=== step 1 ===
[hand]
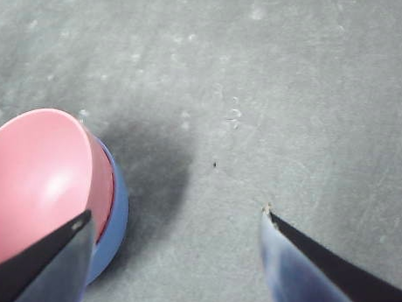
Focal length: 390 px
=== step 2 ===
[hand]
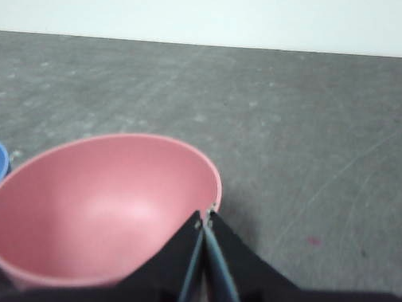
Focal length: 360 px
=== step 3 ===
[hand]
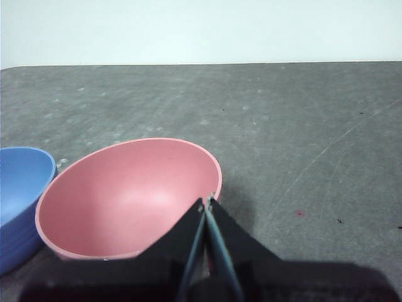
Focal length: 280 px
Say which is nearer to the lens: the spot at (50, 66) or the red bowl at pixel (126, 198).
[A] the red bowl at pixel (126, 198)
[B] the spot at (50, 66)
[A] the red bowl at pixel (126, 198)
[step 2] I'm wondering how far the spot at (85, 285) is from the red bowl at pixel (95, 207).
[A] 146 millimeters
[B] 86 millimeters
[A] 146 millimeters
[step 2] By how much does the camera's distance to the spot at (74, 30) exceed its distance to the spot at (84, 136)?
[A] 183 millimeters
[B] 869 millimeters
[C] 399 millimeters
[C] 399 millimeters
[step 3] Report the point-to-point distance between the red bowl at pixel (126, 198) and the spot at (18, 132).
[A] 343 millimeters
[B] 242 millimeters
[A] 343 millimeters
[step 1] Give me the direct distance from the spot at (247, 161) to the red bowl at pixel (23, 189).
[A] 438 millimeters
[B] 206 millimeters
[B] 206 millimeters
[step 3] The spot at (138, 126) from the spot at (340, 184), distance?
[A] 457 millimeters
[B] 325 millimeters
[B] 325 millimeters
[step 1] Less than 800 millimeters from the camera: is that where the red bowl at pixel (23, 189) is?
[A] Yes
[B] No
[A] Yes
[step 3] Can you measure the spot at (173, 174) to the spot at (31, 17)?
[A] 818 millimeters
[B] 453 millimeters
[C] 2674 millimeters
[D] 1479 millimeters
[A] 818 millimeters
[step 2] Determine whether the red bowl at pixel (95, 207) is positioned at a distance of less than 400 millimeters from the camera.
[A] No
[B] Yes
[B] Yes
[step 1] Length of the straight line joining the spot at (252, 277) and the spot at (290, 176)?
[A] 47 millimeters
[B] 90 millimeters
[B] 90 millimeters
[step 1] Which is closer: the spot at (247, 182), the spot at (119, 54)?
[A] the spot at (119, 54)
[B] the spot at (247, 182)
[B] the spot at (247, 182)
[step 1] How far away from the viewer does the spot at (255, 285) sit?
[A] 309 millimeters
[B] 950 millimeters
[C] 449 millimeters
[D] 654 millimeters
[A] 309 millimeters
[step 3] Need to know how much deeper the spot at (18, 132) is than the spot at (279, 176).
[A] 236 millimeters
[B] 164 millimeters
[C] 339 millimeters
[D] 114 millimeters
[B] 164 millimeters
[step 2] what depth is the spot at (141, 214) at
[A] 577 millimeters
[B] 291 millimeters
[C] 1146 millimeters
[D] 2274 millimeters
[B] 291 millimeters
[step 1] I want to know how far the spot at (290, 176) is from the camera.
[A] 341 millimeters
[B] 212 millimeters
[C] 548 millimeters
[A] 341 millimeters
